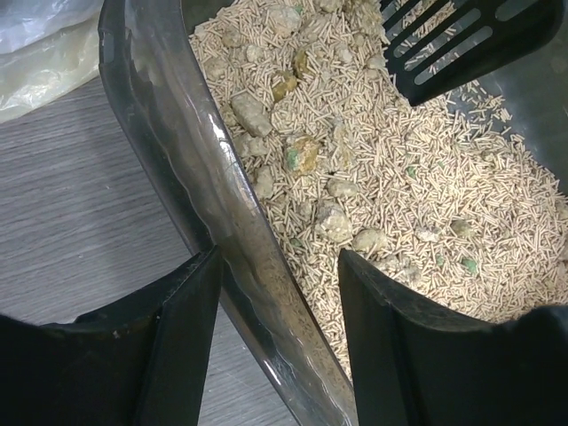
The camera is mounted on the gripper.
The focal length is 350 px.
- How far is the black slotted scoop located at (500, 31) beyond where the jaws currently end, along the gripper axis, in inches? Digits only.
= 3.6
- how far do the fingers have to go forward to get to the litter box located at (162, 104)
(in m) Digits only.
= 0.023
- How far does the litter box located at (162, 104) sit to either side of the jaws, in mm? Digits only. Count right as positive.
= -40
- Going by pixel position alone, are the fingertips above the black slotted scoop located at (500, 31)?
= no
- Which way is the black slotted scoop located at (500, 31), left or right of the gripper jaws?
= right
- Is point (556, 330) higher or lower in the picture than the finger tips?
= lower
